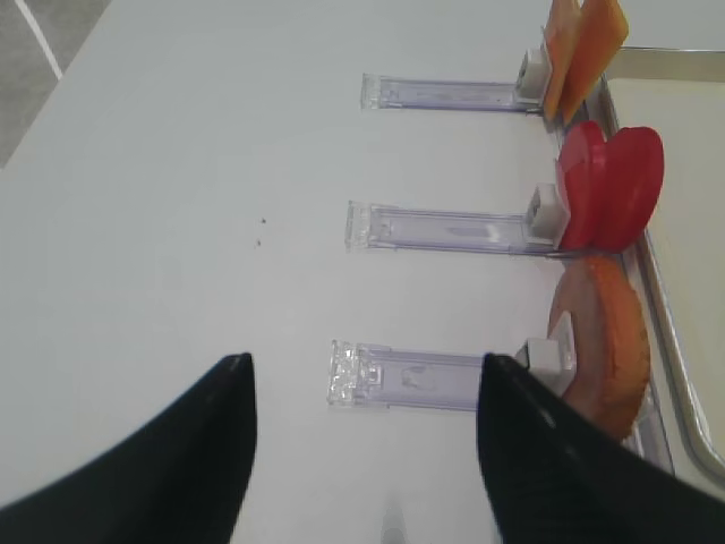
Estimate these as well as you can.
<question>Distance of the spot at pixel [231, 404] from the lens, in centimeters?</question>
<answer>Around 9.9 cm.</answer>
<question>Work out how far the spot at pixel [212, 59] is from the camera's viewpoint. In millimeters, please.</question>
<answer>Approximately 518 mm.</answer>
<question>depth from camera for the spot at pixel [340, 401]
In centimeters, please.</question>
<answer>Close to 32.5 cm.</answer>
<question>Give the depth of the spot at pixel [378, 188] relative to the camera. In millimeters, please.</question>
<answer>About 421 mm.</answer>
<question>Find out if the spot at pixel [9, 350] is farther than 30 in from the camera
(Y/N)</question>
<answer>N</answer>
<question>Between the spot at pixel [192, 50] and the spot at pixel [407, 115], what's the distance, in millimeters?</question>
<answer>Close to 219 mm.</answer>
